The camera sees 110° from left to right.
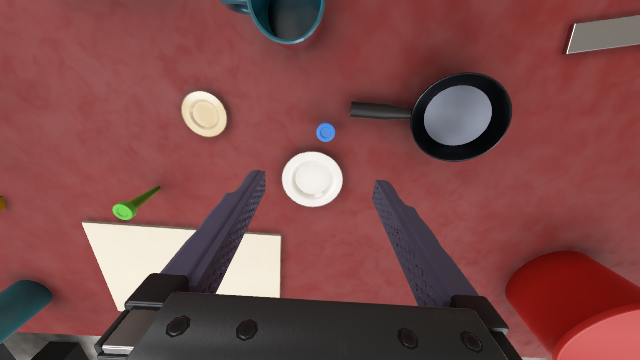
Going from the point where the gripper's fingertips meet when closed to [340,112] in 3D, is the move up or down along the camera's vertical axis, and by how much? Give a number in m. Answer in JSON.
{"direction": "up", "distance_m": 0.105}

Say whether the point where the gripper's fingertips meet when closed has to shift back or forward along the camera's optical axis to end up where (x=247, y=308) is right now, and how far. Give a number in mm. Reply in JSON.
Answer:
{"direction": "back", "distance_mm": 113}

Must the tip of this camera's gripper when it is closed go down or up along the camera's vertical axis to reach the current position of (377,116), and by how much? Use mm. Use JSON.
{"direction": "up", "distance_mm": 93}

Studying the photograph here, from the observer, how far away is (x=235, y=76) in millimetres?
314

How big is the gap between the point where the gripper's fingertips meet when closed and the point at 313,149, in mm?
197

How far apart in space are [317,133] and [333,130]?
0.88 inches

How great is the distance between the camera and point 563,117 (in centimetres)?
33.9

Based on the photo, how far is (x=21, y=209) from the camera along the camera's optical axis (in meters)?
0.402

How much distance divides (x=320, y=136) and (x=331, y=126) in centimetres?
2.0

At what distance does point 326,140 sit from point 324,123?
0.93 inches

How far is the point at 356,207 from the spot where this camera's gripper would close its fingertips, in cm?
24.8

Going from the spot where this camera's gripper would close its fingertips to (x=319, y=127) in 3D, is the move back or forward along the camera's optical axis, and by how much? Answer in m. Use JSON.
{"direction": "forward", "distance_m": 0.138}

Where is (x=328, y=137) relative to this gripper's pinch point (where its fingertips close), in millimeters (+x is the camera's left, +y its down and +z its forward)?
(-12, -63, 144)

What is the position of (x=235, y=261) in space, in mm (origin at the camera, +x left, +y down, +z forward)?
(167, 161, 443)

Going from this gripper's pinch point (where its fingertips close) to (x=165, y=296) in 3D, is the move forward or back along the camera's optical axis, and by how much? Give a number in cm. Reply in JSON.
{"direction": "back", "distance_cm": 10.4}

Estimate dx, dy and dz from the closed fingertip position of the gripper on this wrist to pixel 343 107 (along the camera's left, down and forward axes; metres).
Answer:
(-0.035, -0.111, 0.164)

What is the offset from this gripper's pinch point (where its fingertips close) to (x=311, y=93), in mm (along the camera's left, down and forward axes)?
(12, -129, 156)

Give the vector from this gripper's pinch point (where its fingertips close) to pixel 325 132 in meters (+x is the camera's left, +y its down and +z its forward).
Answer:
(-0.008, -0.070, 0.142)

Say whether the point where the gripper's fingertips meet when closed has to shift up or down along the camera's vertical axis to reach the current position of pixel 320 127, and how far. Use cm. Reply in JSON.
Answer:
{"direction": "up", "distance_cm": 7.6}

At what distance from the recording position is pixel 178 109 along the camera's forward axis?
13.09 inches
